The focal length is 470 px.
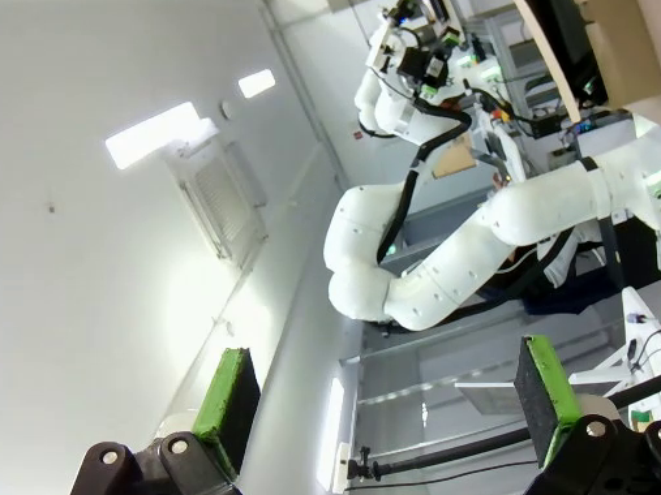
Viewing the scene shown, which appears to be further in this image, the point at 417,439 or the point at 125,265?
the point at 417,439

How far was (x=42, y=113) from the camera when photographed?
6.187ft

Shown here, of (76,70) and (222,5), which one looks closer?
(76,70)

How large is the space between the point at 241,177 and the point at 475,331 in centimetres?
271.5

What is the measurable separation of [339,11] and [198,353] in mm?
4610

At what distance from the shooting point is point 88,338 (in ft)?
6.06

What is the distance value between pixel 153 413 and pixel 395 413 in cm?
259.1

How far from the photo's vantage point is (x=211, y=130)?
3.22 metres

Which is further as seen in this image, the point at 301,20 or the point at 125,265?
the point at 301,20

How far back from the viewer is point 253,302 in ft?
10.52

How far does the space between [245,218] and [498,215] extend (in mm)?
2732

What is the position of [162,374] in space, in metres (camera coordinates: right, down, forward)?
(-0.837, 0.629, 2.203)

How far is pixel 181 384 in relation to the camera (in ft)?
7.50

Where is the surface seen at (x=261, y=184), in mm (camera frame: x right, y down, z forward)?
(-583, -528, 3942)

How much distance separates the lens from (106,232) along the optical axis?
2132 mm

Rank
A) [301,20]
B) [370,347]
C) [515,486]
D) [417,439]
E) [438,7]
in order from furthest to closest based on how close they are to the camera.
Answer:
[301,20]
[370,347]
[417,439]
[515,486]
[438,7]

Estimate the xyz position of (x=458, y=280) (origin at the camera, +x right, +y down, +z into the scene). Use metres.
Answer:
(0.227, 0.060, 0.825)

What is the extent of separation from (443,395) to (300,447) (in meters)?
1.54

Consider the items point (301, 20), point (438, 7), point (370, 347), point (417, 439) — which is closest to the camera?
point (438, 7)

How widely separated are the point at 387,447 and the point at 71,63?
12.112 ft

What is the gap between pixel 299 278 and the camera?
404.7 centimetres

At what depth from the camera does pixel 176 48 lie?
319.7 centimetres

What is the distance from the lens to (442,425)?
12.485 ft
